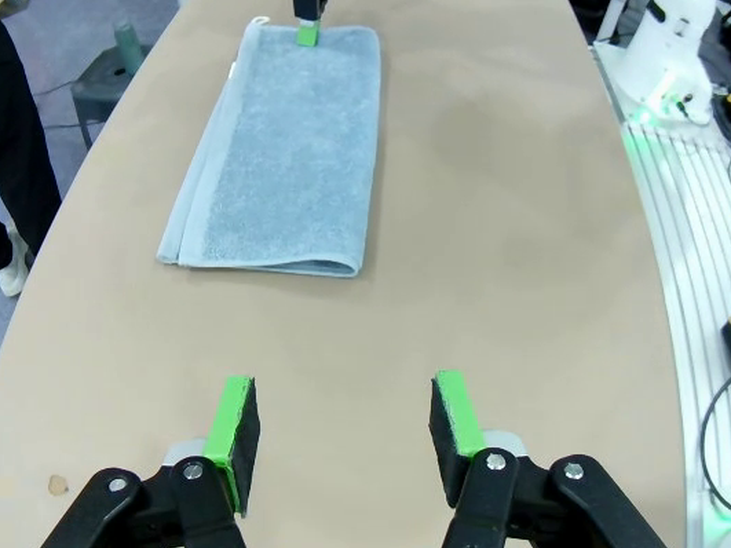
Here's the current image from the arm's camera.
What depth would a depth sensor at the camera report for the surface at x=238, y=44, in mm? 582 millimetres
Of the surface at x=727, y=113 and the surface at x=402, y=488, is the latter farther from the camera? no
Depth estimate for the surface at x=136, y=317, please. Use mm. 385 millimetres
